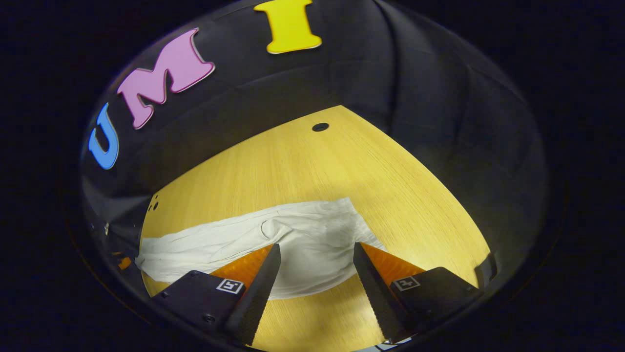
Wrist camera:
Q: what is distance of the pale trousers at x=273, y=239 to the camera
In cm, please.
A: approximately 21.1 cm
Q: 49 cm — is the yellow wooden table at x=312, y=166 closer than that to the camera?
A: yes
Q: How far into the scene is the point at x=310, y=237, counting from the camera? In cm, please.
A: approximately 20.5 cm
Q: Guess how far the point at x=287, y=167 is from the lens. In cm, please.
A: approximately 33.5 cm
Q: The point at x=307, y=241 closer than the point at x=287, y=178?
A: yes
